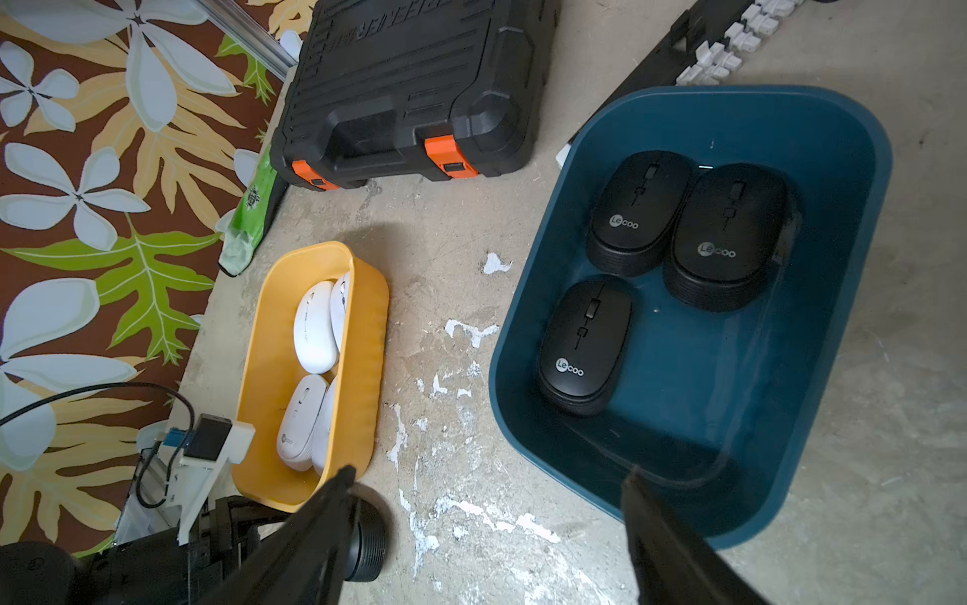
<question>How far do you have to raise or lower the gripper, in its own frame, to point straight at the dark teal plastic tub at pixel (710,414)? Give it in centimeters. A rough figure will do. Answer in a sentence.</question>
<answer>The TCP, moving up or down in the gripper's frame to center on the dark teal plastic tub at pixel (710,414), needs to go 8 cm down.</answer>
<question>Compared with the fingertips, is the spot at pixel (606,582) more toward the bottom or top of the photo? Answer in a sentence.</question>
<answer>The spot at pixel (606,582) is closer to the bottom edge than the fingertips.</answer>
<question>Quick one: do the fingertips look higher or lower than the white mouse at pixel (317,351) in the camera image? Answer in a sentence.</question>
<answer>The fingertips are lower in the camera image.</answer>
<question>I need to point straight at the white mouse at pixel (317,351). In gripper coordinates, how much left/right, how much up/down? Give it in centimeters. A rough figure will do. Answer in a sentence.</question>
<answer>To center the white mouse at pixel (317,351) on the tool axis, the gripper moves 19 cm left and 13 cm down.</answer>
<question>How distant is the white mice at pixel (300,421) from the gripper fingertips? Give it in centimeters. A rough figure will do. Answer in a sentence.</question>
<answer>The white mice at pixel (300,421) sits 35 cm from the gripper's fingertips.</answer>
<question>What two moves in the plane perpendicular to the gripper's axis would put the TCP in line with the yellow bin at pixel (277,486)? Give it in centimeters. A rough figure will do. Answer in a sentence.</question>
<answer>Aligning the claw with the yellow bin at pixel (277,486) in the gripper's own frame takes 21 cm left and 23 cm down.</answer>
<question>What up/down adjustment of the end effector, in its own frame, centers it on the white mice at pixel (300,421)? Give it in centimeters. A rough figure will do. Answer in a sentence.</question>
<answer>The up/down move of the end effector in its own frame that lines it up with the white mice at pixel (300,421) is 19 cm down.</answer>
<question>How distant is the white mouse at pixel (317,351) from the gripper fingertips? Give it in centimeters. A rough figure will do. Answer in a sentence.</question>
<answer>The white mouse at pixel (317,351) sits 35 cm from the gripper's fingertips.</answer>
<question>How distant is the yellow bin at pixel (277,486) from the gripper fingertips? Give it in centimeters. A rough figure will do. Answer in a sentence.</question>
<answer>The yellow bin sits 36 cm from the gripper's fingertips.</answer>
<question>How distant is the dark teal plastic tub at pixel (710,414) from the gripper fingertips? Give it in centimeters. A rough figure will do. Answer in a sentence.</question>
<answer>The dark teal plastic tub sits 20 cm from the gripper's fingertips.</answer>
